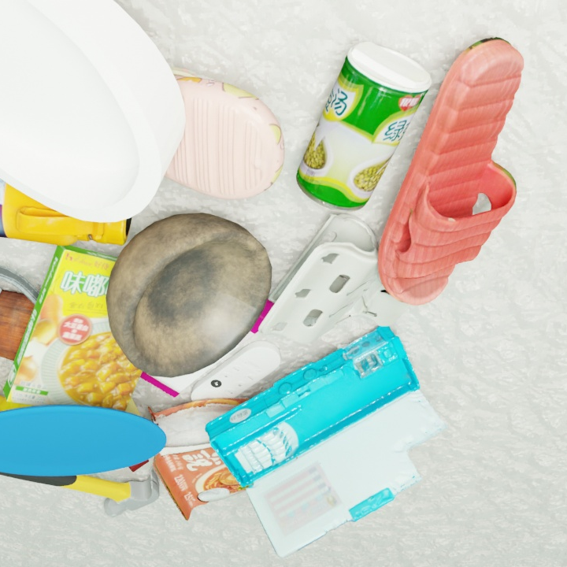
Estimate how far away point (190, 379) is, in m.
0.796
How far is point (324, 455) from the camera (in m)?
0.738
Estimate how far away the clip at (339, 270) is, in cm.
70.4
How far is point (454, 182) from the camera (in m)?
0.566
